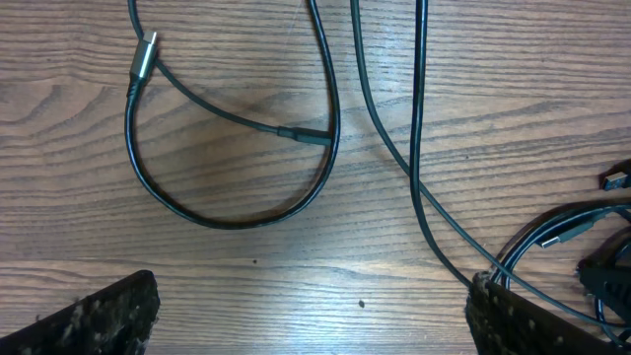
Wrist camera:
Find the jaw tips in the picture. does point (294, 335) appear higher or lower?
Lower
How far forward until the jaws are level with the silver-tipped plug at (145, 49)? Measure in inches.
~5.3 in
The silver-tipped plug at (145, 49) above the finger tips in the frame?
Yes
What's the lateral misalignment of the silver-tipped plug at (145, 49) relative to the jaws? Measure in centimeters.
Left: 10.2 cm
